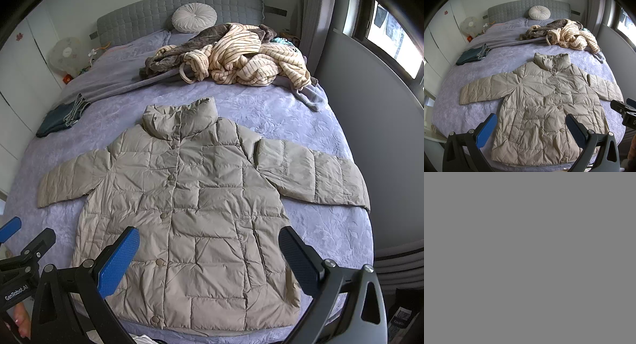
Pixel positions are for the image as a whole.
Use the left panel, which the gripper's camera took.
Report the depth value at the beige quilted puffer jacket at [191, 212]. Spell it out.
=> Thirty-six centimetres
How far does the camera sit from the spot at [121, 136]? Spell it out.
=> Forty-nine centimetres
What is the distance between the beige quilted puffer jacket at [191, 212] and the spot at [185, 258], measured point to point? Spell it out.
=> Ten centimetres
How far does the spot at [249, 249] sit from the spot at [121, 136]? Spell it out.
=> Fifty centimetres
